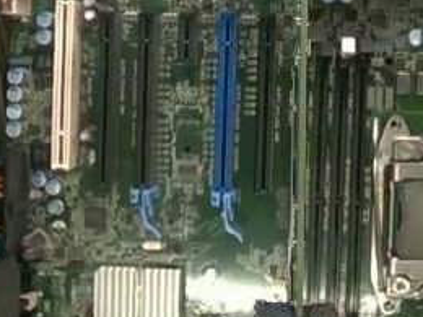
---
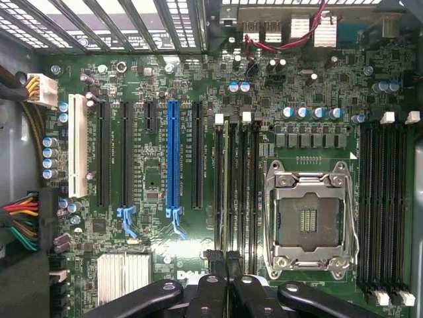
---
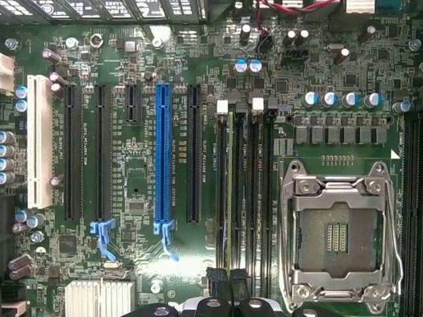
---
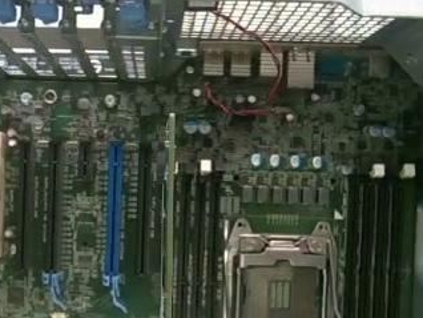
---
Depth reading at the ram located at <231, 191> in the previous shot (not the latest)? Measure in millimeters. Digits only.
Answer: 207
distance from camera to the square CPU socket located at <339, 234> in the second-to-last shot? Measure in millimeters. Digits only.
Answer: 206
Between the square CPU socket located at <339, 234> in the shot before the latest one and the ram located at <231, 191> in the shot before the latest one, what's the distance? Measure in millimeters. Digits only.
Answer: 77
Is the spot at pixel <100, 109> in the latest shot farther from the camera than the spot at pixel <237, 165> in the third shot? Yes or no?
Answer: yes
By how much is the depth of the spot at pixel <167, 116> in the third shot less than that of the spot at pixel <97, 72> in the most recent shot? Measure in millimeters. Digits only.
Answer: 133
